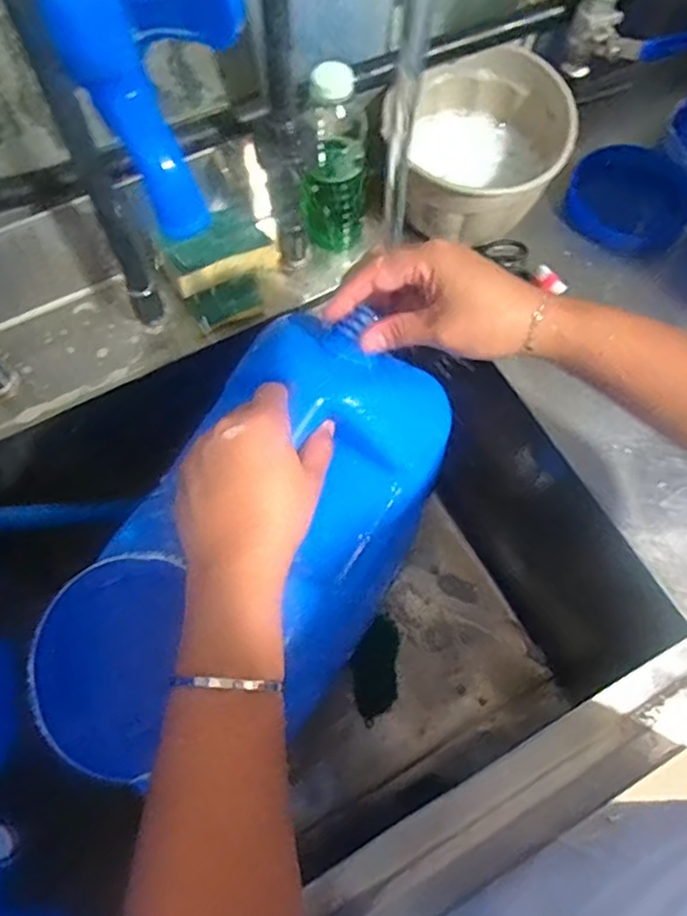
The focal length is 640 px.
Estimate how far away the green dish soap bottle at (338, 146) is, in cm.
57.4
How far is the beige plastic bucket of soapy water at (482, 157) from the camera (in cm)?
61.3
